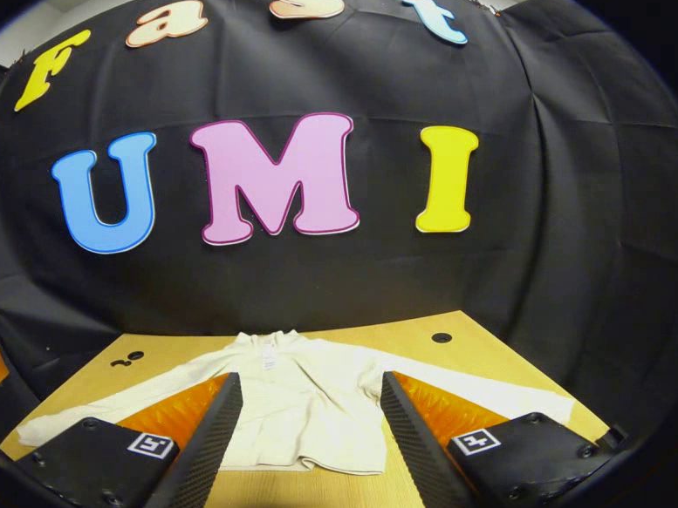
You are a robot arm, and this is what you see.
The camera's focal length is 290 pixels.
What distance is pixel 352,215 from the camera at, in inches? 26.5in
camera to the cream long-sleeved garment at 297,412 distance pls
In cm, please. 45.0cm
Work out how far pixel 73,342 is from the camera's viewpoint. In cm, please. 55.2cm
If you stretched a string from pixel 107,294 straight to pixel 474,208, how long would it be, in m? 1.113m
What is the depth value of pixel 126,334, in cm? 71.7cm
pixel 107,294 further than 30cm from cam yes
